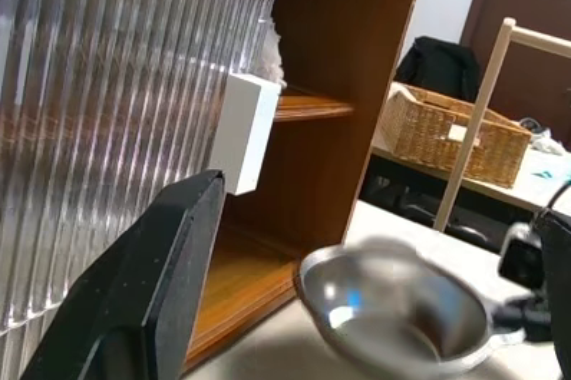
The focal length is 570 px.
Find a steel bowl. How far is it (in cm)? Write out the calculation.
Location: (406, 320)
Opposite edges: (309, 257), (474, 367)
Size in the image = sqrt((474 - 309)^2 + (367 - 257)^2) = 198 px
True size ≈ 13.7 cm
Depth = focal length * true size / size in the image = 570 * 13.7 / 198 = 39.4 cm
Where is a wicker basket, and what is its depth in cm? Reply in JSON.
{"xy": [419, 122], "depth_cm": 116.8}
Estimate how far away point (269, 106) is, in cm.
27.7
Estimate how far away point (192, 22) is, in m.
0.231
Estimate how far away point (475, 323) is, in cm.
39.5
